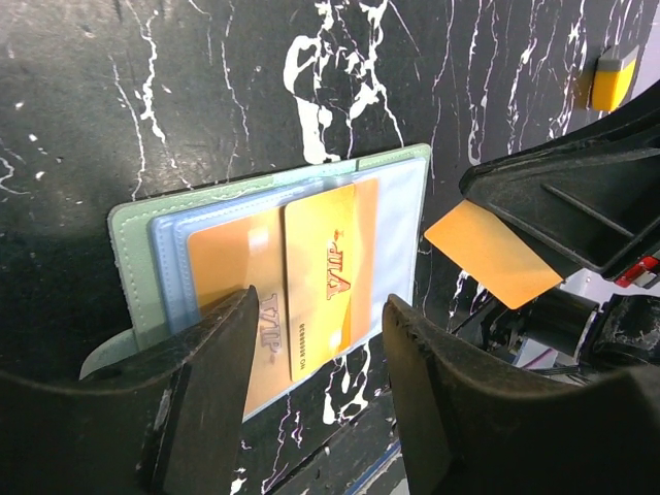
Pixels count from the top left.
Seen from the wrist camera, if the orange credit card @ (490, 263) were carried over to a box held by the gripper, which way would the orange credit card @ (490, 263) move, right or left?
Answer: left
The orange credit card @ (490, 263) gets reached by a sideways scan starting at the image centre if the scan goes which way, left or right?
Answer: right
